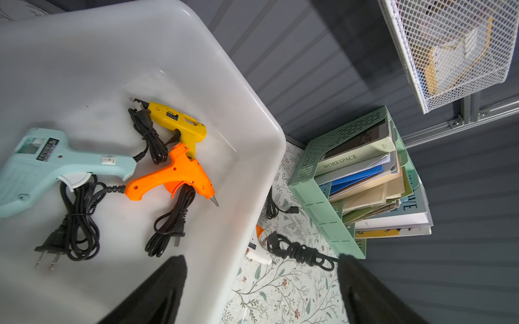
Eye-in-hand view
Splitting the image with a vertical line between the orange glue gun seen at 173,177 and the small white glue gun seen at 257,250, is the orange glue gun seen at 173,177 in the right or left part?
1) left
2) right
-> 1) left
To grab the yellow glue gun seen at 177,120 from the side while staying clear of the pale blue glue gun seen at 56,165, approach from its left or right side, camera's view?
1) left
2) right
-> 2) right
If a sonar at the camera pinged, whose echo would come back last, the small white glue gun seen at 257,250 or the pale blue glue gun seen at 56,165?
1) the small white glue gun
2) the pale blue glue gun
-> 1) the small white glue gun
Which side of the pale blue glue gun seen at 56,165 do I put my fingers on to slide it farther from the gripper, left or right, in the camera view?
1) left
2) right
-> 2) right
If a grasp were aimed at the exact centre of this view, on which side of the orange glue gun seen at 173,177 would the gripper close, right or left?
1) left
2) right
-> 2) right
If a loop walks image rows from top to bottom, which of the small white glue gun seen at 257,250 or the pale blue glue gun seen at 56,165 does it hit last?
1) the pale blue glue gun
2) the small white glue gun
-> 2) the small white glue gun
